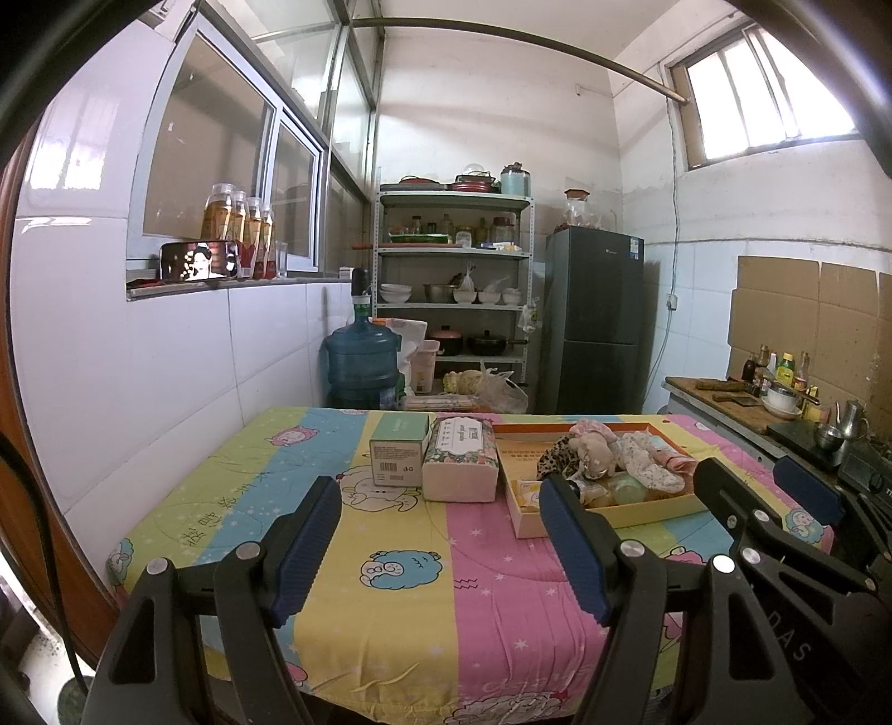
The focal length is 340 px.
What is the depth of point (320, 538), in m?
0.094
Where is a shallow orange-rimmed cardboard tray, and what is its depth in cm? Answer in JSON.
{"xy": [522, 444], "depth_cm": 52.4}
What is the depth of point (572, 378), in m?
2.071
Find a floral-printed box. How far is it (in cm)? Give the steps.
Location: (460, 472)
Endpoints: (424, 458), (497, 460)
Apparent size = sqrt((497 - 424)^2 + (460 - 458)^2) = 73 px
Actual size: about 8.2 cm
Distance = focal length * actual size / apparent size = 340 * 8.2 / 73 = 38.2 cm
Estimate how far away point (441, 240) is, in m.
1.998
